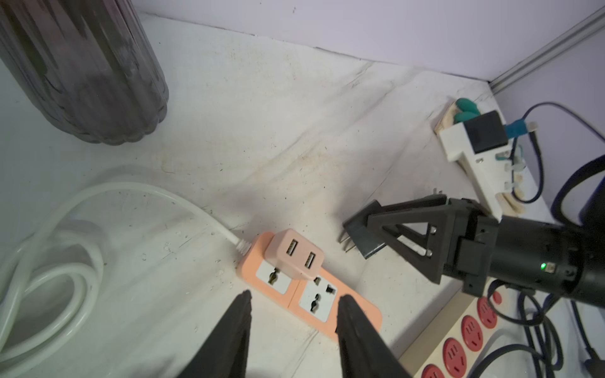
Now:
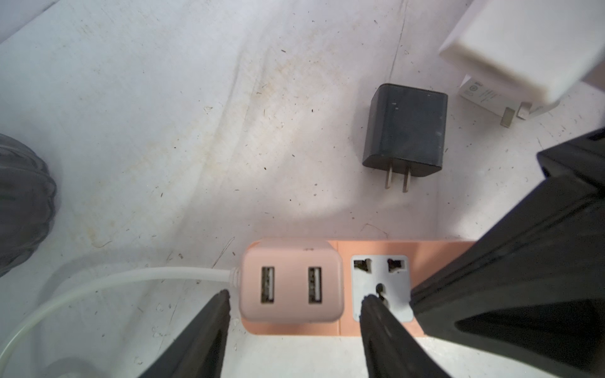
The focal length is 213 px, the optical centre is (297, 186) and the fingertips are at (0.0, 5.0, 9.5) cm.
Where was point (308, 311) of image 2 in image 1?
[302, 268]
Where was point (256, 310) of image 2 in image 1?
[283, 254]
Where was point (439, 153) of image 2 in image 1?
[371, 253]
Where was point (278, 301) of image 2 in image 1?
[292, 256]
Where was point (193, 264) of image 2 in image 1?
[218, 221]
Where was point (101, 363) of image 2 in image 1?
[117, 242]
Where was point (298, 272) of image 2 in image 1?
[305, 251]
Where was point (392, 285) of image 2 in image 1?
[324, 299]
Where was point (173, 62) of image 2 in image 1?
[269, 109]
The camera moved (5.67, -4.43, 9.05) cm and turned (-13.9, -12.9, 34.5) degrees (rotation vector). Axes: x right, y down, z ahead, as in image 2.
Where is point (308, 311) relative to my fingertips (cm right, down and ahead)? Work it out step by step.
In image 1: (302, 268)
Lens distortion: small
With the camera's turn undone = (302, 268) rotated by (13.9, 12.9, -34.5) degrees = (378, 187)
Shift in y = 187 - 311 = -124 px
Pixels from centre = 187 - 186 = 1 px
Depth = (focal length * move down - pixels from centre * move ahead) / shift = (213 * (-4.43) - 1 * 9.05) / (-124) = (-943.59 - 9.05) / (-124) = -952.64 / (-124) = 7.7 cm
Right of the camera: about 0.4 cm
Down from the camera: about 4.2 cm
From the fingertips = (right, down, depth) - fingertips = (0.4, 4.2, 7.7) - (0.0, 5.0, 9.5) = (0.4, -0.8, -1.8) cm
If I closed now, would that point be between the fingertips? maybe
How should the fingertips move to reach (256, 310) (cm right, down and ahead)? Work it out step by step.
In image 1: (283, 254)
Lens distortion: small
With the camera's turn undone = (283, 254) rotated by (13.9, 12.9, -34.5) degrees = (354, 186)
Shift in y = 186 - 310 = -124 px
Pixels from centre = 186 - 186 = 0 px
Depth = (focal length * move down - pixels from centre * move ahead) / shift = (213 * (-4.43) - 0 * 9.05) / (-124) = (-943.59 - 0) / (-124) = -943.59 / (-124) = 7.6 cm
Right of the camera: about -1.5 cm
Down from the camera: about 4.2 cm
From the fingertips = (right, down, depth) - fingertips = (-1.5, 4.2, 7.6) - (0.0, 5.0, 9.5) = (-1.5, -0.8, -1.9) cm
If I closed now, would that point be between the fingertips? maybe
